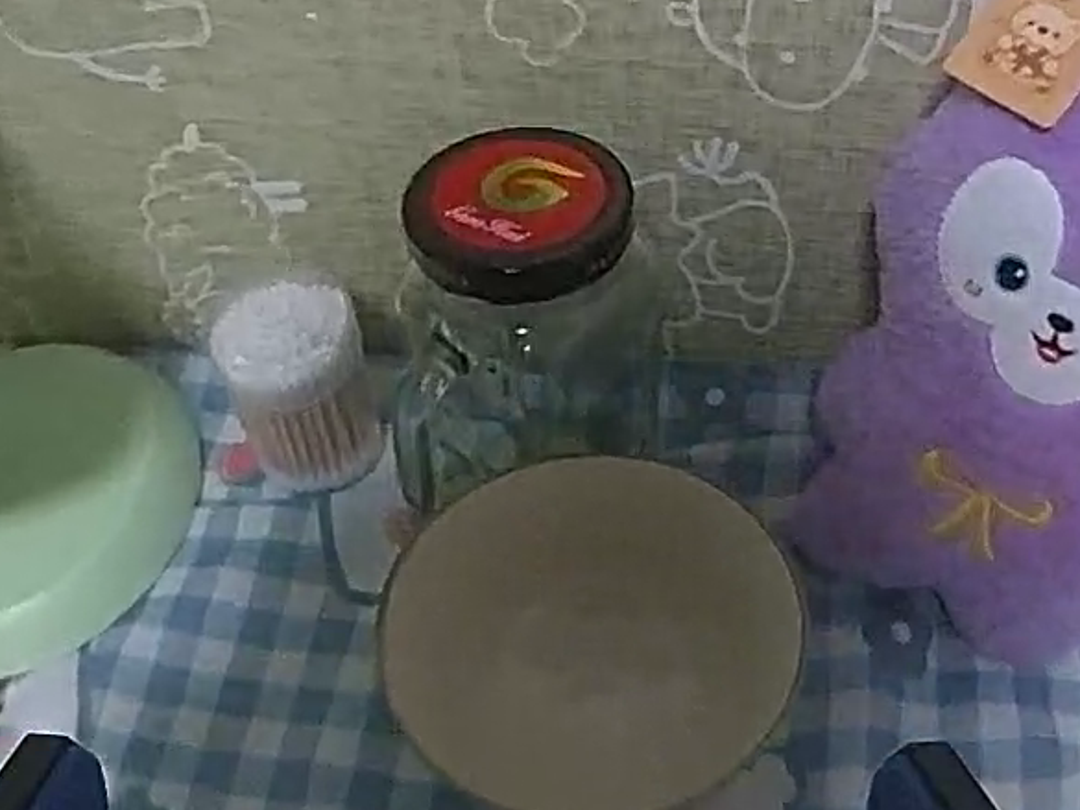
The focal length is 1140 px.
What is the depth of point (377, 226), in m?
0.445
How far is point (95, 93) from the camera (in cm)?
41.2
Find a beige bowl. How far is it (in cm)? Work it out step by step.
Location: (589, 631)
Edges: (379, 643), (802, 643)
Span in pixels = 802 - 379 = 423 px
Physical span ≈ 12.5 cm
Distance = focal length × physical span / span in pixels = 1140 × 12.5 / 423 = 33.7 cm
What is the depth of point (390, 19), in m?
0.371
